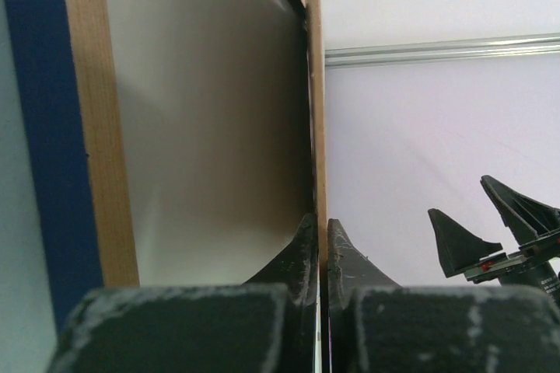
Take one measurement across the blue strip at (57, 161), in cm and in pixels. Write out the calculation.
True span ≈ 1.7 cm
Edge pixels: (31, 166), (86, 157)
Span in the image = √((86 − 31)² + (166 − 157)²) = 56 px
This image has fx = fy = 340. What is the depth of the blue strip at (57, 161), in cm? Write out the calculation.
Distance = focal length × true span ÷ span in the image = 340 × 1.7 ÷ 56 = 10.3 cm
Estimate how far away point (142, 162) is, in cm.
15.0
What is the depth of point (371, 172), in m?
0.688
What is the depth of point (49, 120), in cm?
9.3
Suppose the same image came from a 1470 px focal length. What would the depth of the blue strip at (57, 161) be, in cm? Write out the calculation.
Distance = focal length × true span ÷ span in the image = 1470 × 1.7 ÷ 56 = 44.6 cm
